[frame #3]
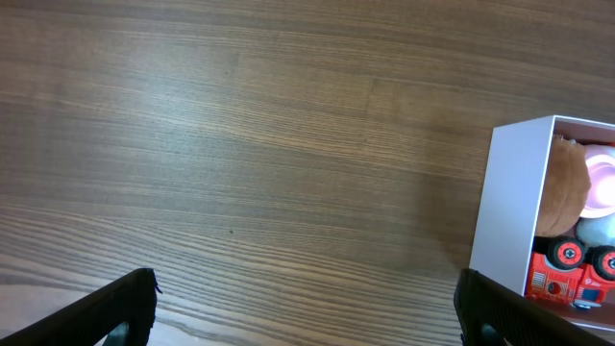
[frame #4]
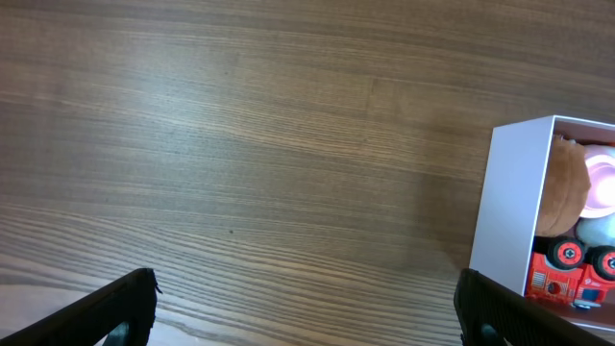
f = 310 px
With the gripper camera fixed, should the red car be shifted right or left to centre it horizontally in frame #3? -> left
